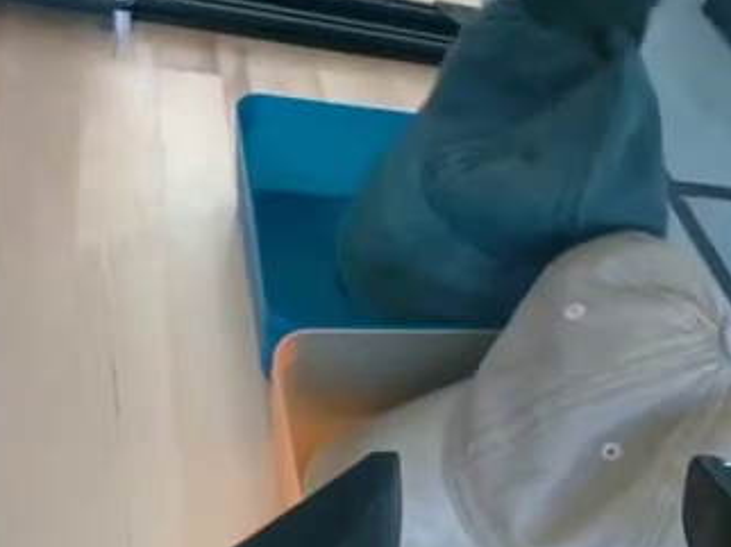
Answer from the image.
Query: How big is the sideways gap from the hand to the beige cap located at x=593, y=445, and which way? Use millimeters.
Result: 36 right
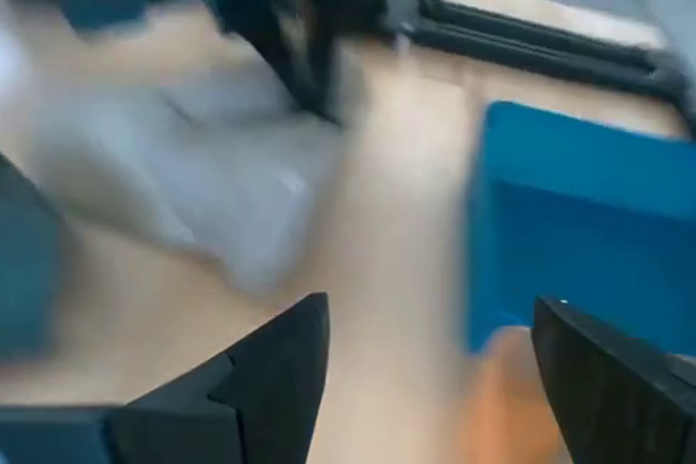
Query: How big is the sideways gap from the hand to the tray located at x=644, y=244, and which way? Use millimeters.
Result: 194 right
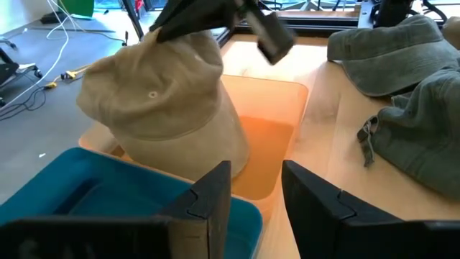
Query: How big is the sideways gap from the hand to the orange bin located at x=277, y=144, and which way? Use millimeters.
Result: 53 right
